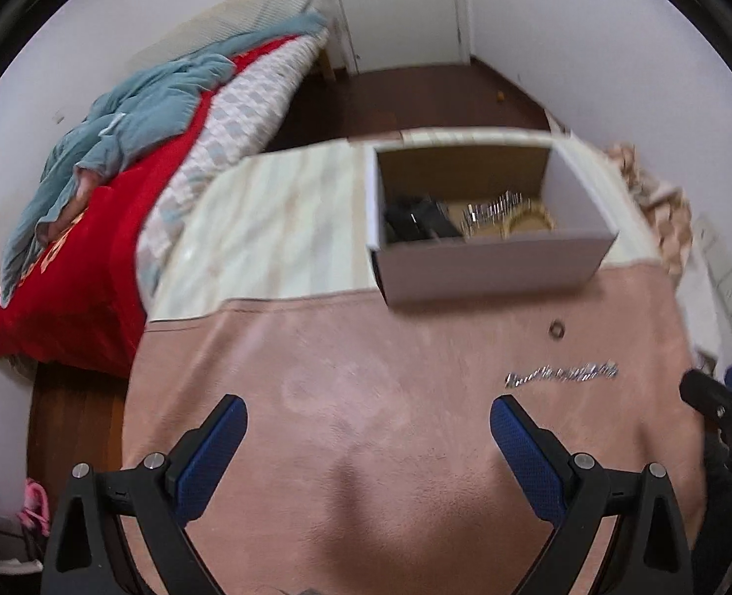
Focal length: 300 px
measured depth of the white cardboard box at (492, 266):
19.3cm
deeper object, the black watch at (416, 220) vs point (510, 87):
point (510, 87)
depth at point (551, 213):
25.2cm
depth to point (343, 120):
133.7cm
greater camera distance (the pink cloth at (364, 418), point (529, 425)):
the pink cloth at (364, 418)
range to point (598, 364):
17.9cm
